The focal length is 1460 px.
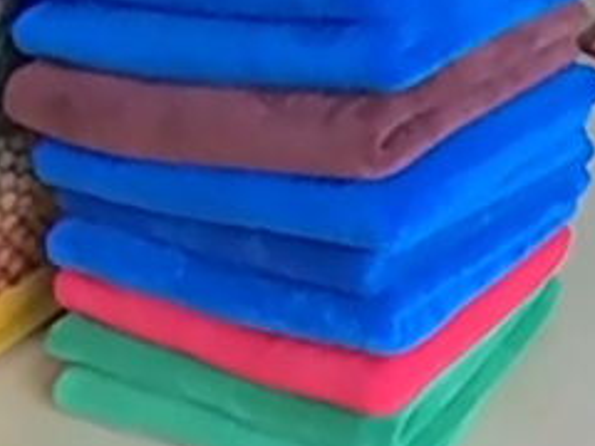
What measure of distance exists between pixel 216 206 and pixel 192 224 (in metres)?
0.021

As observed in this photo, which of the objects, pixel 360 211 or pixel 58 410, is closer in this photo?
pixel 360 211

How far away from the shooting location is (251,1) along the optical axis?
0.510 metres

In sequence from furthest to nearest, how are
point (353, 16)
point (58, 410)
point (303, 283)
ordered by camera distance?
point (58, 410), point (303, 283), point (353, 16)

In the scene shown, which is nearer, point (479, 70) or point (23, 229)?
point (479, 70)

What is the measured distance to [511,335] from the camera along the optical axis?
65.0 centimetres

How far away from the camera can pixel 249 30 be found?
0.516 metres

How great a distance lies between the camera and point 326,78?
50.9 centimetres

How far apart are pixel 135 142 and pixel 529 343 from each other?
0.218m

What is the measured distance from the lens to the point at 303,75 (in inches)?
20.21

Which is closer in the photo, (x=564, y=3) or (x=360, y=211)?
(x=360, y=211)

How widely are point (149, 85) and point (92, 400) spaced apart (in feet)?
0.532

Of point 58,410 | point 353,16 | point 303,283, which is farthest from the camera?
point 58,410

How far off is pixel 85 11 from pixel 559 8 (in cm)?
18.9

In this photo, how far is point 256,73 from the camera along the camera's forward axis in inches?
20.57

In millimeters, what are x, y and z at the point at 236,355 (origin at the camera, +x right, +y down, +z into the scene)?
(-25, 54, 592)

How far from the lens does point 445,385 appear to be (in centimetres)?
59.4

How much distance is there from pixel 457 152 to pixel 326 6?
0.081 meters

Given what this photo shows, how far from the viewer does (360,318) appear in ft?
1.775

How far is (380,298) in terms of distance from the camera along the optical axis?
53.8cm

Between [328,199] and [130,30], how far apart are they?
10.2cm

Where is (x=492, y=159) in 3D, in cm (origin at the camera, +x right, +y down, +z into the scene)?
(7.5, -2.4, 56.2)

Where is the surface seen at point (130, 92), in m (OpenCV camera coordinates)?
(-0.063, -0.049, 0.559)
